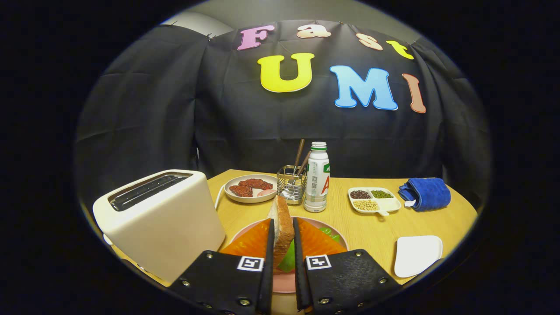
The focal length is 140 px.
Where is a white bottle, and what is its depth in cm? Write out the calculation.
Location: (316, 177)
Edges: (306, 176), (329, 178)
Span in the image = √((329 − 306)² + (178 − 176)²) = 23 px
Real span ≈ 5.5 cm
Depth = focal length × real span ÷ span in the image = 140 × 5.5 ÷ 23 = 33.5 cm
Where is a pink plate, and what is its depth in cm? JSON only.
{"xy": [336, 236], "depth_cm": 19.5}
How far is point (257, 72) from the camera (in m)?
0.63
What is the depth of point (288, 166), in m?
0.46
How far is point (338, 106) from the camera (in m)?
0.60
